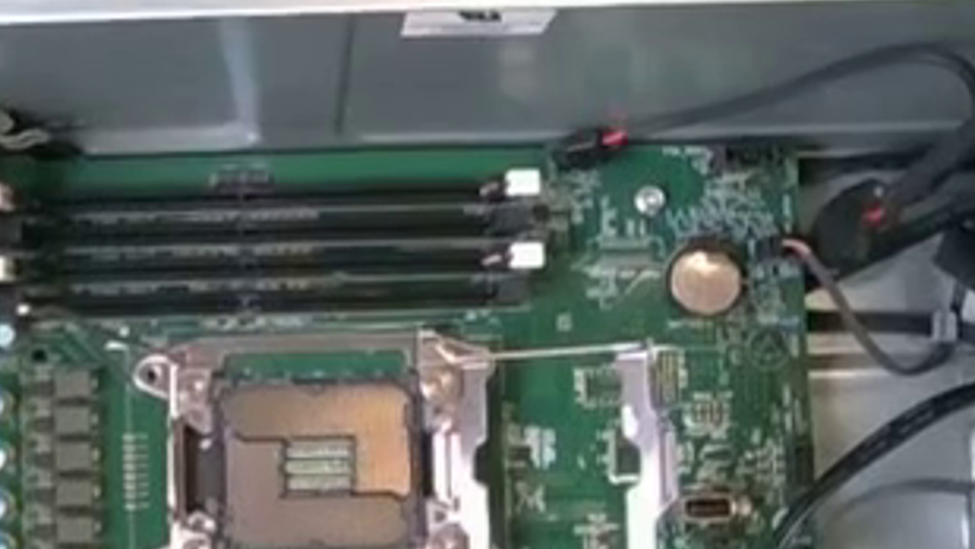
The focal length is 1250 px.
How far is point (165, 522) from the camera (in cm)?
35.7
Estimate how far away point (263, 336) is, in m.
0.360
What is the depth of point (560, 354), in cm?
36.0
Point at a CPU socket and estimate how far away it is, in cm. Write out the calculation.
Location: (323, 455)
Endpoints: (170, 470), (479, 465)
Apparent span = sqrt((479 - 170)**2 + (470 - 465)**2) = 309 px
Actual span ~ 8.8 cm
Depth = focal length * actual span / apparent span = 1250 * 8.8 / 309 = 35.6 cm
